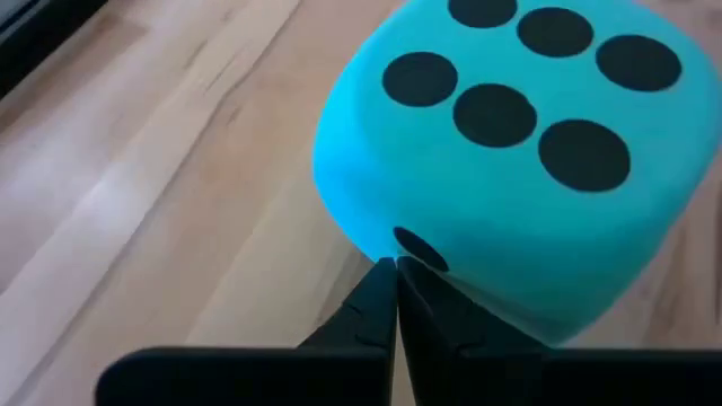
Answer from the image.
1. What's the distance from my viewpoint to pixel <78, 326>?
14.9 centimeters.
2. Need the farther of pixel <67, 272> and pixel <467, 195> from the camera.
Pixel <67, 272>.
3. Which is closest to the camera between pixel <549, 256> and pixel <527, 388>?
Pixel <527, 388>.
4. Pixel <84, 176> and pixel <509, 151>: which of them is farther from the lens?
Pixel <84, 176>.
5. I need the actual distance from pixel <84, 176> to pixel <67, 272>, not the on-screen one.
5.0 centimeters.
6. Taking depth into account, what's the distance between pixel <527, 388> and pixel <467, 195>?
4.4 centimeters.
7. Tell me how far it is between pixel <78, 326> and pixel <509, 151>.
17.6 centimeters.
